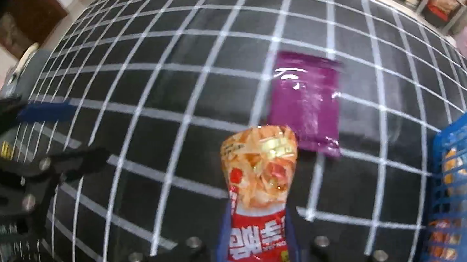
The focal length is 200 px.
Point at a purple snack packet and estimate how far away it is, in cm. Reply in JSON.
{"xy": [305, 102], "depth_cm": 12.8}
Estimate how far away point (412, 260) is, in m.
0.101
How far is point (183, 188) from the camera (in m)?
0.121
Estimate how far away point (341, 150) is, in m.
0.124
